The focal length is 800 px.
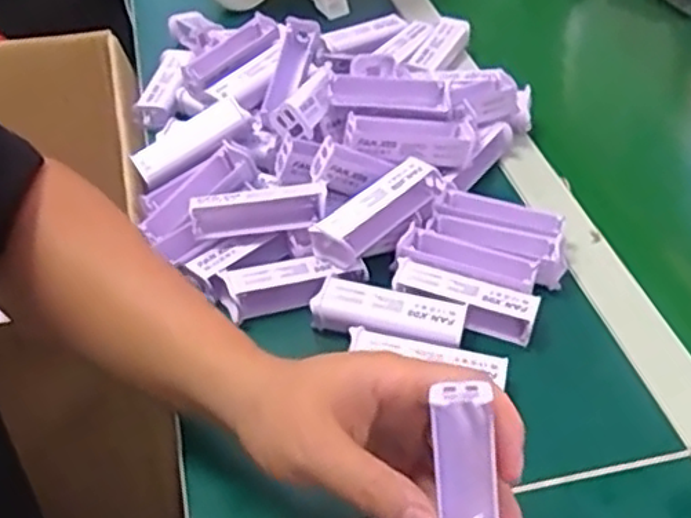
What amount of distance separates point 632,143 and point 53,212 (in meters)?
2.161

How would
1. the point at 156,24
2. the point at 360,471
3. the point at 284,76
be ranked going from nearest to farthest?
the point at 360,471
the point at 284,76
the point at 156,24

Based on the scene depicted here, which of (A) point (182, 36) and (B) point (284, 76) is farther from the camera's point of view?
(A) point (182, 36)

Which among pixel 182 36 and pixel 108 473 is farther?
pixel 182 36

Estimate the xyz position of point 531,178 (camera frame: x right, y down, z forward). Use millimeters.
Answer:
(160, -69, 698)

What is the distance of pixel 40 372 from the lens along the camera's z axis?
56.9cm

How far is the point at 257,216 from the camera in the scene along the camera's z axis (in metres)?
0.593

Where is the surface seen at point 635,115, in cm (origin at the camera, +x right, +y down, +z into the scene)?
(83.8, -41.6, 235.7)

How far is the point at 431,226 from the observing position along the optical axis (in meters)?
0.605

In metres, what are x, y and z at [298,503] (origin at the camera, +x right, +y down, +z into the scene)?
(-0.027, 0.142, 0.460)

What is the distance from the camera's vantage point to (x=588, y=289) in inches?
23.28

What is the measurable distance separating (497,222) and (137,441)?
31.8cm

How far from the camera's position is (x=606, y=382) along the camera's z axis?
524 mm

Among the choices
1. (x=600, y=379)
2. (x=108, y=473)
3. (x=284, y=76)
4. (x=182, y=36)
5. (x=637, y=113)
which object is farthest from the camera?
(x=637, y=113)

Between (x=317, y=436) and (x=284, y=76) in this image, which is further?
(x=284, y=76)

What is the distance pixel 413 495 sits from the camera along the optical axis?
341mm

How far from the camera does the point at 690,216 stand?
2.301 metres

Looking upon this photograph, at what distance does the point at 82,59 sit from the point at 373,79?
0.368 metres

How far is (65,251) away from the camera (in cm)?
46.6

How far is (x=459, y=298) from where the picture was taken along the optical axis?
0.549 m

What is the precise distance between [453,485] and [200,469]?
0.191 meters

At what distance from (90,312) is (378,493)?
203 millimetres

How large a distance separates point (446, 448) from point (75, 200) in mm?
281
